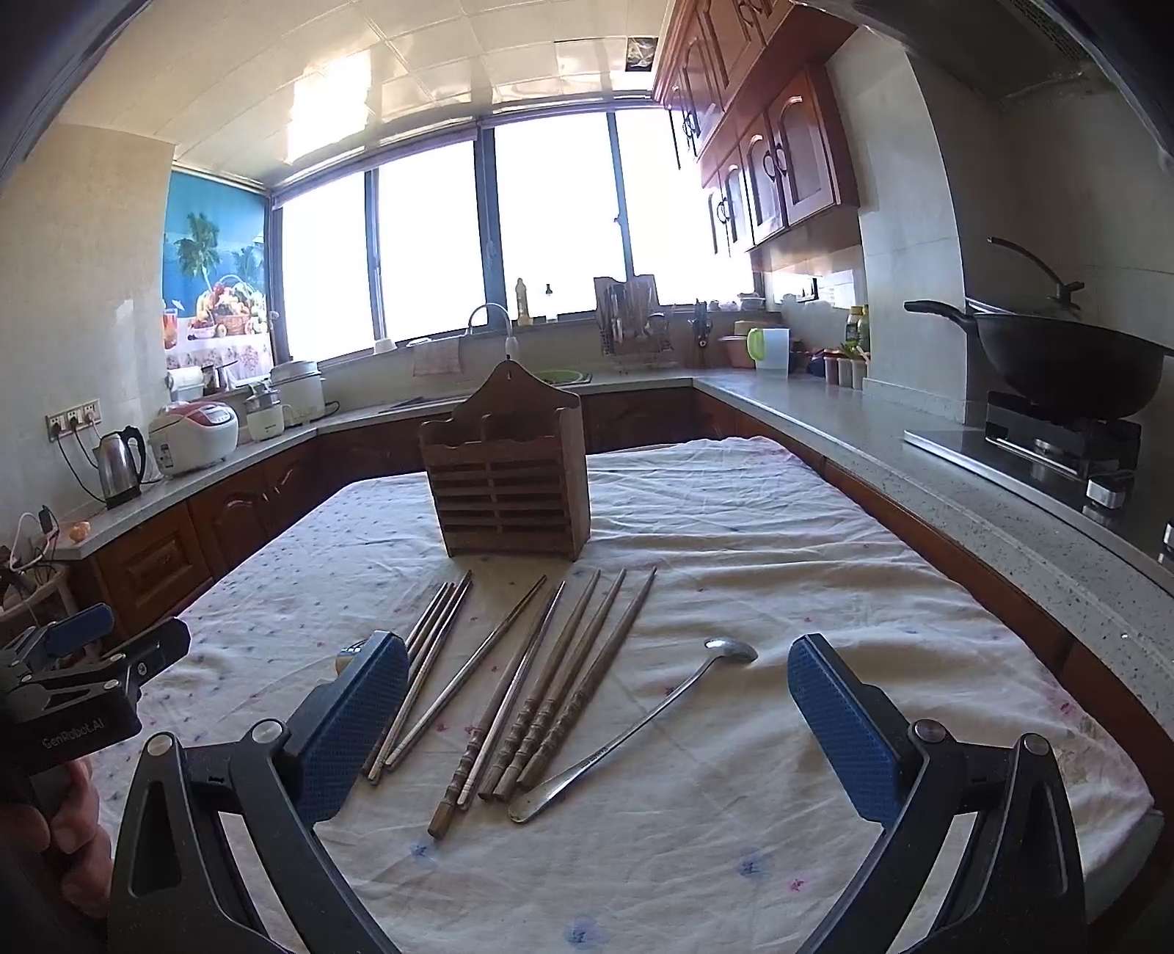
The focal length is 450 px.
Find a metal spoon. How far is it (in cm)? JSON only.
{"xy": [735, 650], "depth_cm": 26.4}
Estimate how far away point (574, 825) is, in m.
0.165
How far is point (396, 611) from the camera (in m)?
0.351
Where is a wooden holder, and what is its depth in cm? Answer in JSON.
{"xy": [507, 461], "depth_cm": 39.9}
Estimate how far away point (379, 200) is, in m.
1.846
